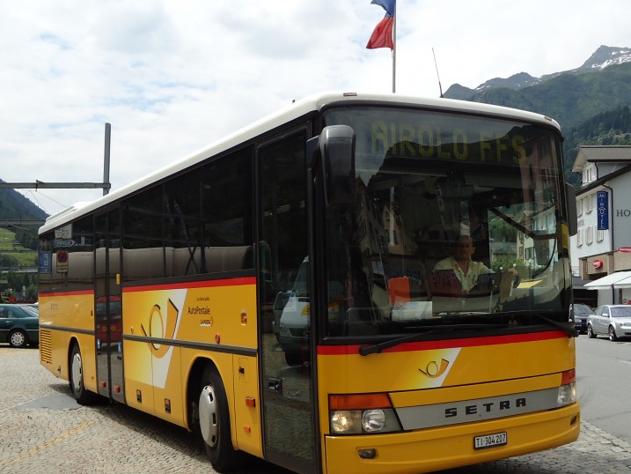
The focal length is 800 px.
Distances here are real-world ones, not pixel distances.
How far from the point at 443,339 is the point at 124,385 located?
5.93 m

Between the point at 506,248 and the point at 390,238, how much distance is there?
111 centimetres

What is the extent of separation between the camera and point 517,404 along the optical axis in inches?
249

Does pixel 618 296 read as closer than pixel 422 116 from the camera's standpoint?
No

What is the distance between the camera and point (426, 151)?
6.12m

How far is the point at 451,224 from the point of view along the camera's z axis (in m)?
6.10

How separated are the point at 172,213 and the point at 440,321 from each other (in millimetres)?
3916

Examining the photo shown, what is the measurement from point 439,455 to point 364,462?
2.00 ft

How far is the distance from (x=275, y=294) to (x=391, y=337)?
1.20m

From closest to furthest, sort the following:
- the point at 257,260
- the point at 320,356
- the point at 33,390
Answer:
the point at 320,356 → the point at 257,260 → the point at 33,390

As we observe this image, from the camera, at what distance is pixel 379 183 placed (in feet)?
19.2

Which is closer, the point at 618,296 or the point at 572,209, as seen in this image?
the point at 572,209

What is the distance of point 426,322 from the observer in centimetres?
586

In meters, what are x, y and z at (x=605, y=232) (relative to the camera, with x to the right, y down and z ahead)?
(23.18, -0.37, 63.44)

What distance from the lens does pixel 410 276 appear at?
19.2 feet

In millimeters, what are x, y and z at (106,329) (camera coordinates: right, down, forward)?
(-2946, 1302, 11243)

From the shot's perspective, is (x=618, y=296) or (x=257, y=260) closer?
(x=257, y=260)

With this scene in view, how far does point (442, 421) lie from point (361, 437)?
67cm

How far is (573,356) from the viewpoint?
6795 millimetres

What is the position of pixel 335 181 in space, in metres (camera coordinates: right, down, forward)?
(0.13, -0.36, 5.30)

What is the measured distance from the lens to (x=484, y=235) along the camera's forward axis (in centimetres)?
624

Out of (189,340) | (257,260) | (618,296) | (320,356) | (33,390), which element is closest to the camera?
(320,356)

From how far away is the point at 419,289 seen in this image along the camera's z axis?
5877mm
